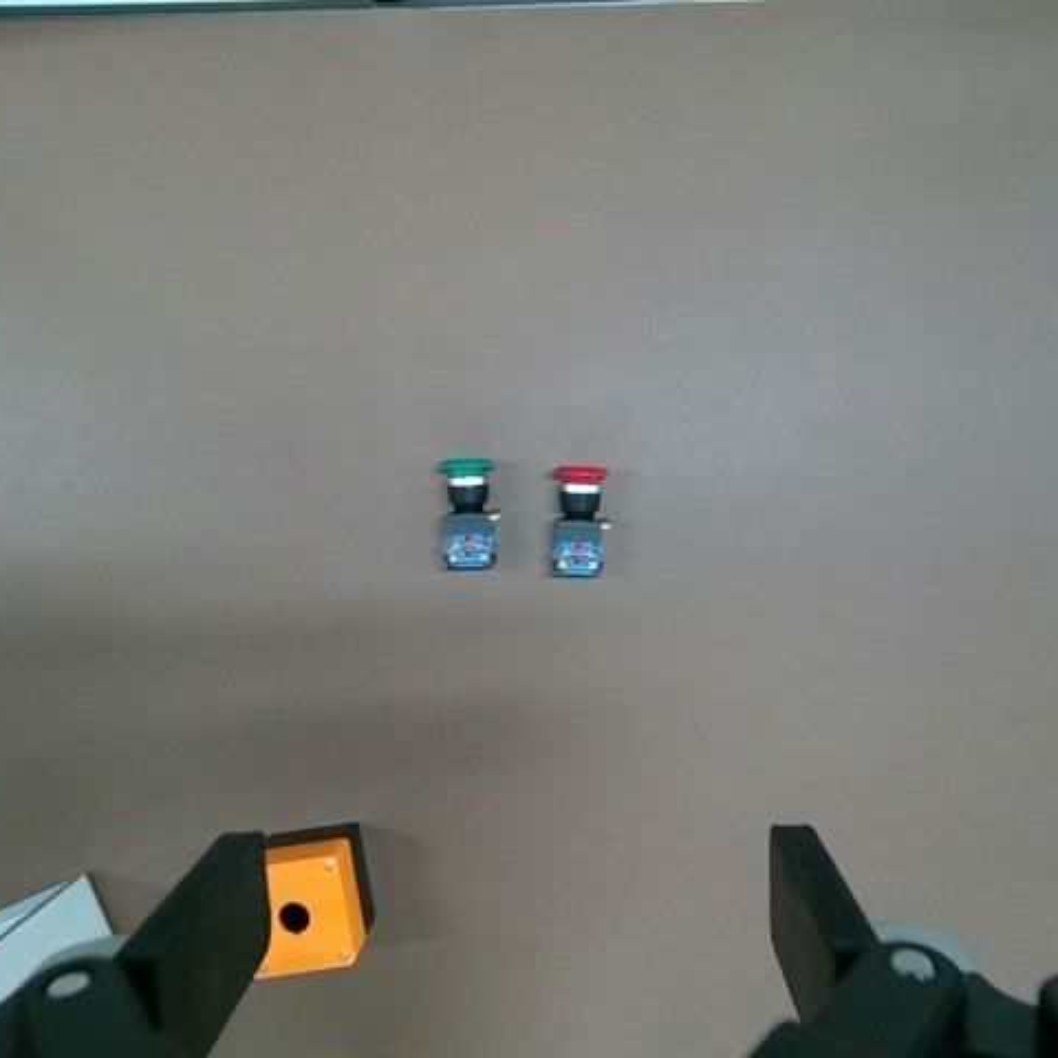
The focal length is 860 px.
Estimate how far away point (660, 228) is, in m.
0.615
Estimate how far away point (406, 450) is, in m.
0.628
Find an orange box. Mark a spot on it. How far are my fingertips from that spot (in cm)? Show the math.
Where the fingertips would meet: at (520, 842), depth ≈ 16.4 cm
Orange box: at (305, 900), depth ≈ 59.0 cm
Ahead = object depth - fingertip depth = 59.0 - 16.4 = 42.6 cm
Right of the fingertips ≈ -17.8 cm
Down from the fingertips ≈ 19.6 cm
Distance = √(ahead² + right² + down²) = √(42.6² + (-17.8)² + 19.6²) = 50.2 cm
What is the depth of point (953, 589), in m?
0.629
